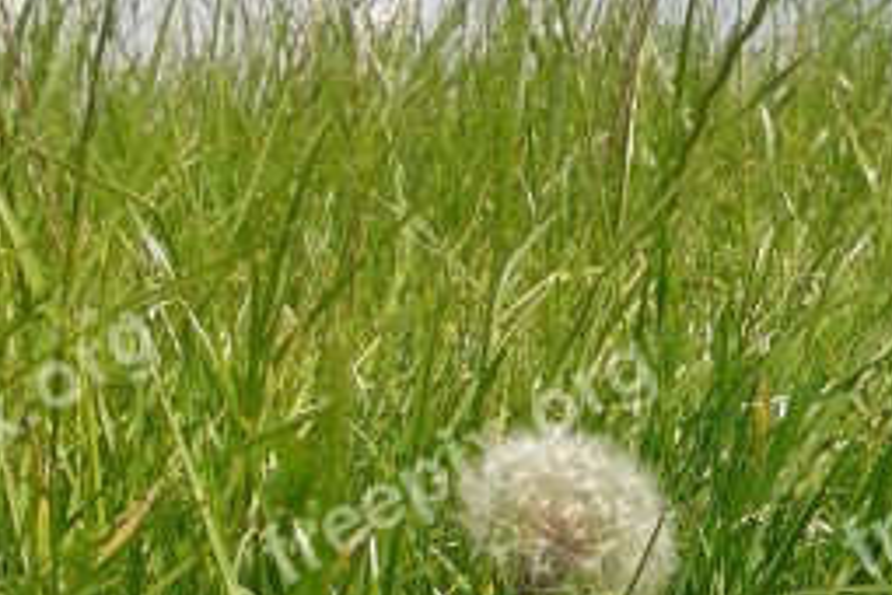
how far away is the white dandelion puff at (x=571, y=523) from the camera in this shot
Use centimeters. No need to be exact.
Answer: Seen from the camera, the white dandelion puff at (x=571, y=523) lies at a depth of 66 centimeters.
